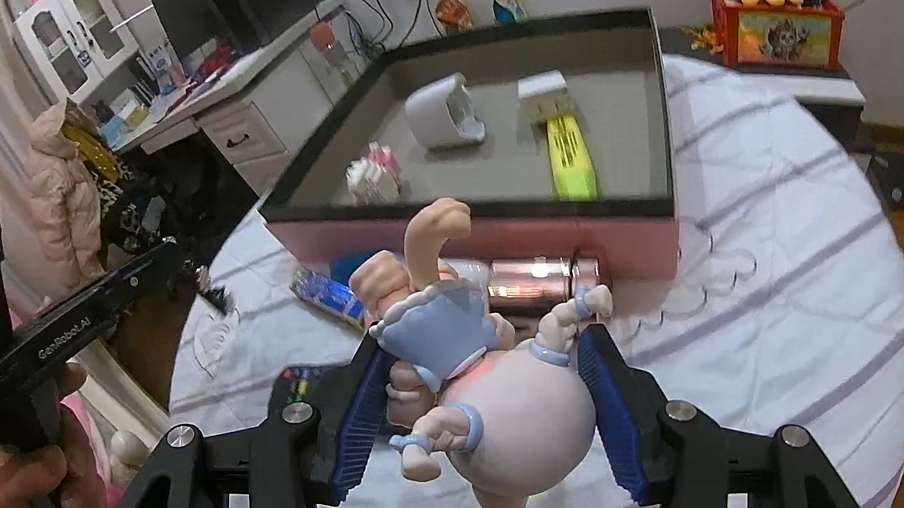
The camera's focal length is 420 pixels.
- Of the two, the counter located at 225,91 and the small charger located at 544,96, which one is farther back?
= counter
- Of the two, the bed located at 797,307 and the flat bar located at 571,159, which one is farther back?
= flat bar
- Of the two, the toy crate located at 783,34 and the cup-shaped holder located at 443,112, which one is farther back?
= toy crate
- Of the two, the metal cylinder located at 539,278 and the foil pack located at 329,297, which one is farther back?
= foil pack
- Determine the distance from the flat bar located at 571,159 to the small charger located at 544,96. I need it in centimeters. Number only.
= 6.2
